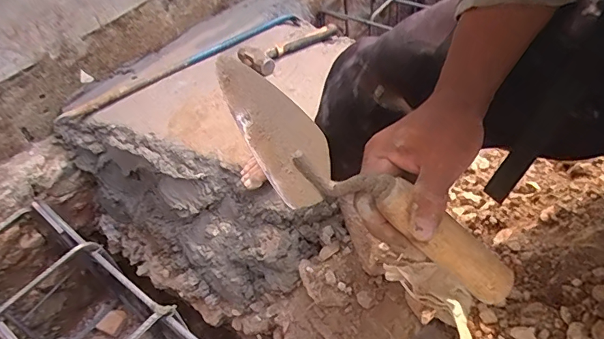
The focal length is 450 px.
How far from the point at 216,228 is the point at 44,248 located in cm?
45.5

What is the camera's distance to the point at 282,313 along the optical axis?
856mm

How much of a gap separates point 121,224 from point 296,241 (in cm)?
51.5

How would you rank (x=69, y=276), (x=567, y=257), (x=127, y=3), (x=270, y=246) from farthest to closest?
(x=69, y=276)
(x=127, y=3)
(x=270, y=246)
(x=567, y=257)

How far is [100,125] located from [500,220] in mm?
832

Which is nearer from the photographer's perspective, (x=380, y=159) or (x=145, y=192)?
(x=380, y=159)

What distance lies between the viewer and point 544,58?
41.1 centimetres

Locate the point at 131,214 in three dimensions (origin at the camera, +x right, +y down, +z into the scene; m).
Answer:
(-0.407, 0.108, 1.077)

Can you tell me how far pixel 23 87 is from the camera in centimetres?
94.2

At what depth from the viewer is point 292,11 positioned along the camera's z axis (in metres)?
1.37

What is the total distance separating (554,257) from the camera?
52.4 centimetres

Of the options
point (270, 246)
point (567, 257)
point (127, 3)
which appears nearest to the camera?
point (567, 257)

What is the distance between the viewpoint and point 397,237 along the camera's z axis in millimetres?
327

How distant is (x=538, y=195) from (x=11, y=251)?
1045 mm

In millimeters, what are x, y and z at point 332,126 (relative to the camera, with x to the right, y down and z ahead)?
(42, -58, 618)

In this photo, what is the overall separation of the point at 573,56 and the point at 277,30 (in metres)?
0.96

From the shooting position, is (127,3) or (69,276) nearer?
(127,3)

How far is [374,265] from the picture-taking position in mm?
760

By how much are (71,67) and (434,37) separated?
2.822 feet

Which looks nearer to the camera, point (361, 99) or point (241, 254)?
point (361, 99)

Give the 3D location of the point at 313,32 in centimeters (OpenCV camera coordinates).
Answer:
(3.2, -36.6, 120.3)

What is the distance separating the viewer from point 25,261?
103.7cm

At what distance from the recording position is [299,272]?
2.682 ft
